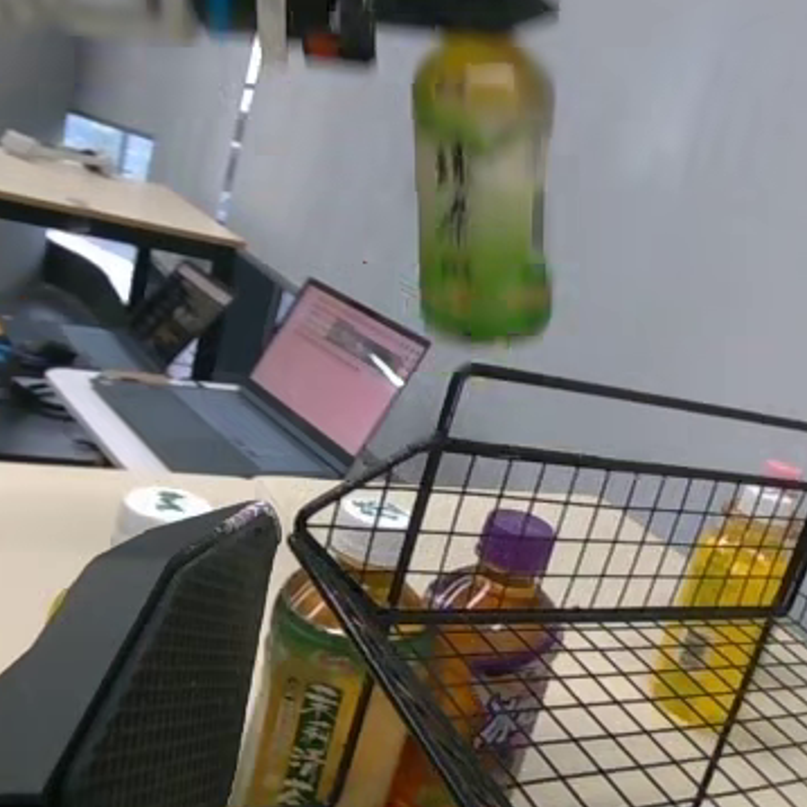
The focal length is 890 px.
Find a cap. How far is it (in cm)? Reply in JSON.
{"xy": [519, 544], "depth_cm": 36.4}
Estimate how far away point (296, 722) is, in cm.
32.8
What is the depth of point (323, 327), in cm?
136.9
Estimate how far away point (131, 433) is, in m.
1.141
